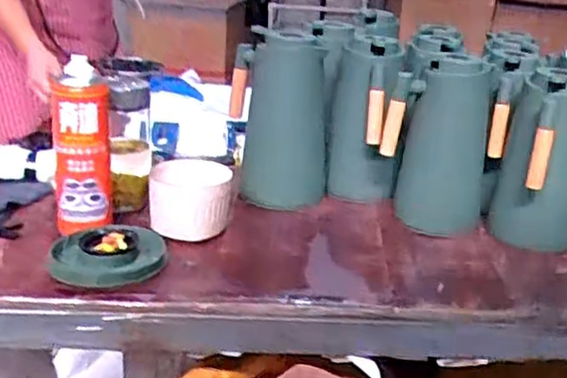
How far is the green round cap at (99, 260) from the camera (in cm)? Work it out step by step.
Opposite edges: (47, 270), (166, 244)
True size ≈ 14.5 cm
Apparent size = √((166 − 47)² + (270 − 244)²) = 122 px
Focal length ≈ 660 px
Distance from the camera = focal length × true size / apparent size = 660 × 14.5 / 122 = 78.4 cm
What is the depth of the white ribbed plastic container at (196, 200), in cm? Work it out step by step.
Opposite edges: (148, 199), (233, 199)
True size ≈ 11.3 cm
Apparent size = 233 − 148 = 85 px
Distance from the camera = focal length × true size / apparent size = 660 × 11.3 / 85 = 87.7 cm
